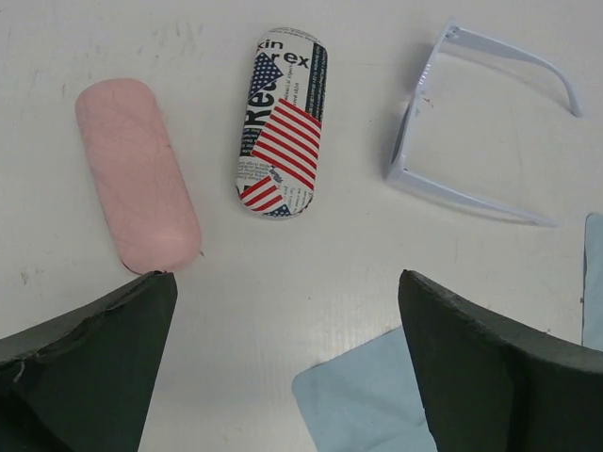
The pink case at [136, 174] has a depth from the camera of 30.2 cm.
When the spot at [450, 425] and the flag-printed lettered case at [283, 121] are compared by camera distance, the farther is the flag-printed lettered case at [283, 121].
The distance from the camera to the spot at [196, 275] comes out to 32.0 cm.
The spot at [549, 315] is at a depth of 32.5 cm.
